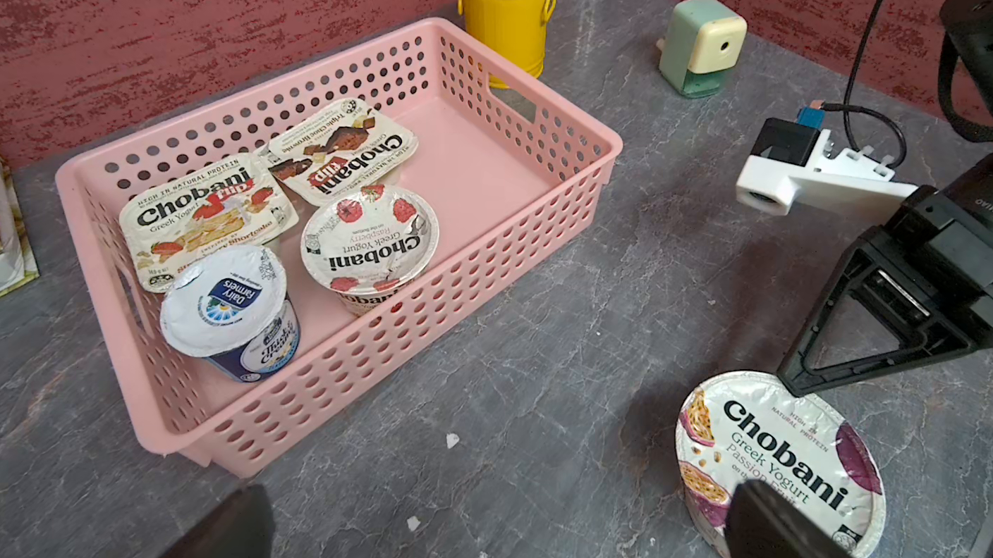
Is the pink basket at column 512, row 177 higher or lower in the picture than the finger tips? higher
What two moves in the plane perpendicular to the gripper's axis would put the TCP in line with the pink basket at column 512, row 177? right: 1.2 cm; down: 7.0 cm
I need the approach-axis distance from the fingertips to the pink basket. 36.6 cm
